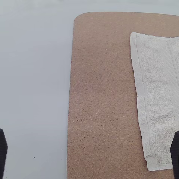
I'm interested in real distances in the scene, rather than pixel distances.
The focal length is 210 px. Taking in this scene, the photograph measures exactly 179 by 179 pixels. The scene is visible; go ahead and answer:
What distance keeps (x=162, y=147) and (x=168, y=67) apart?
15.4 centimetres

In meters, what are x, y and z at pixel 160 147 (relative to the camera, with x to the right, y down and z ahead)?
(0.106, 0.086, 0.279)

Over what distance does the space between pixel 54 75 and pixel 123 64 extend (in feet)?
0.412

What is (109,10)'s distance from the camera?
0.460m

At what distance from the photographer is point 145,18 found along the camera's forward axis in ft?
1.445

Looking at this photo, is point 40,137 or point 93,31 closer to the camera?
point 40,137

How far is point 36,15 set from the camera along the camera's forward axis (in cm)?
47.0

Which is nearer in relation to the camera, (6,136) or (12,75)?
(6,136)

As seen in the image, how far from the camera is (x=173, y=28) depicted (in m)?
0.421

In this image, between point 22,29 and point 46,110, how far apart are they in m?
0.226

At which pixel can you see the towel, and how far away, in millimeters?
(163, 101), 321 millimeters

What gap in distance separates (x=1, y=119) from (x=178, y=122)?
29.5 centimetres

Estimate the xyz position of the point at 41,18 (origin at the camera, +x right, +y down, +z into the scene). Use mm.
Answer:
(-116, -171, 459)

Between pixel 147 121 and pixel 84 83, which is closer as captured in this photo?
pixel 147 121

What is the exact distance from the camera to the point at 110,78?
35.1cm

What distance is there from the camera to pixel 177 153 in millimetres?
89

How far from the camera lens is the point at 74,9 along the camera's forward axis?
47.0 cm

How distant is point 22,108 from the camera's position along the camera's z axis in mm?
329
